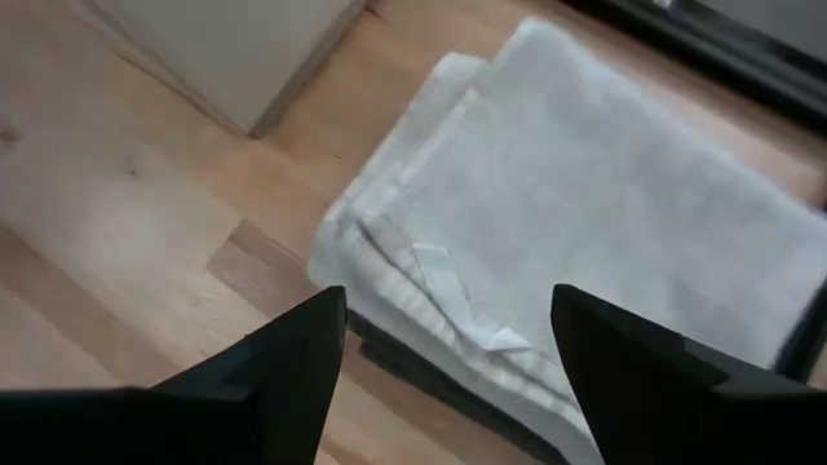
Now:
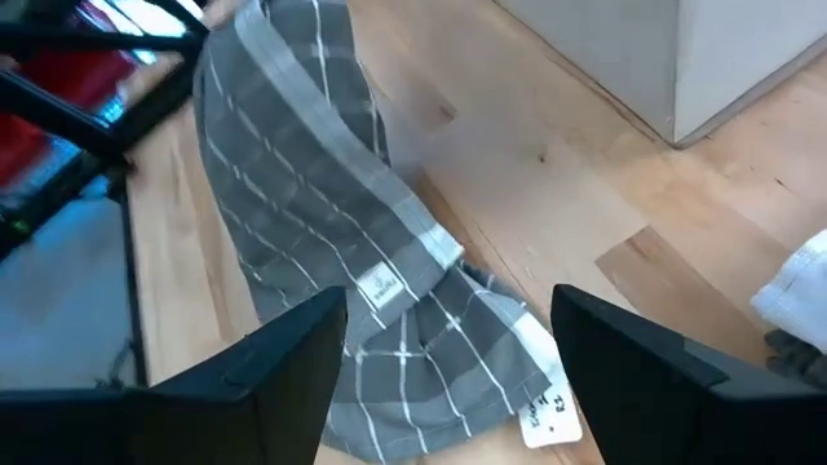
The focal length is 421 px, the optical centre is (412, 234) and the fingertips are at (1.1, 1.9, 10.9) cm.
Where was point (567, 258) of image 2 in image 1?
[181, 272]
